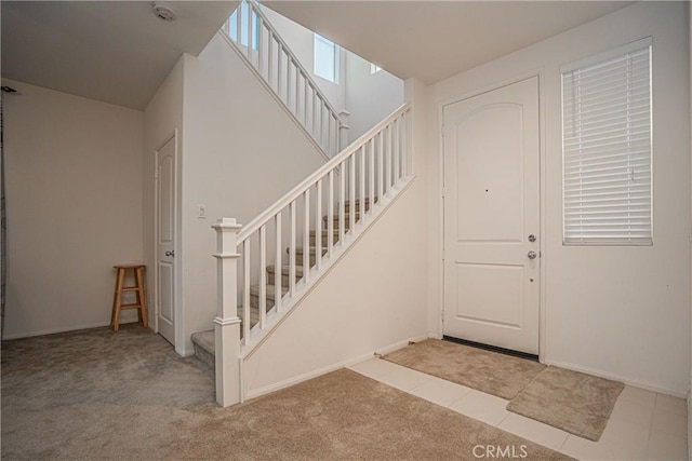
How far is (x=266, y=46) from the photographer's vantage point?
3.75m

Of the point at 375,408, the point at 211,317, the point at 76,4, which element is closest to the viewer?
the point at 375,408

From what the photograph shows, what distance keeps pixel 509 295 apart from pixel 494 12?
213 centimetres

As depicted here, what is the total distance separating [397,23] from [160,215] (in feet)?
9.37

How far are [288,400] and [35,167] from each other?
369 centimetres

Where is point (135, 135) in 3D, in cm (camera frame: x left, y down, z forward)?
(258, -117, 416)

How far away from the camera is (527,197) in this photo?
2740mm

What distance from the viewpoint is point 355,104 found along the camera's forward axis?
5180mm

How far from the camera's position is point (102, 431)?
5.64 ft

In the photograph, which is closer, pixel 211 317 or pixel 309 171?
pixel 211 317

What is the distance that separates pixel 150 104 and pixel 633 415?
195 inches

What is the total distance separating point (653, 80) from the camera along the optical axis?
85.4 inches

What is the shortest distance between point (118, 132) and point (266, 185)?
2109 millimetres

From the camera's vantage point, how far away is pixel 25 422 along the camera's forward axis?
1.80 metres

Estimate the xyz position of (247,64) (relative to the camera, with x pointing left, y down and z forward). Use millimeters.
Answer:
(980, -1650, 3359)

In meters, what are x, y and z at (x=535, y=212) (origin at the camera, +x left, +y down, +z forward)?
(-1.51, -0.15, 2.69)

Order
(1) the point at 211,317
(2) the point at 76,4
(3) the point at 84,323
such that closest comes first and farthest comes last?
(2) the point at 76,4
(1) the point at 211,317
(3) the point at 84,323

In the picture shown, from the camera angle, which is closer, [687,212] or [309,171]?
[687,212]

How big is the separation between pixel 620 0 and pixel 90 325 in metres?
5.57

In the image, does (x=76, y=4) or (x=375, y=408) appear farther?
(x=76, y=4)

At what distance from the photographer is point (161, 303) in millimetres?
3451

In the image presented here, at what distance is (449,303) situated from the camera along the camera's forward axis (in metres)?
3.25

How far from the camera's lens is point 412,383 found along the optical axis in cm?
227
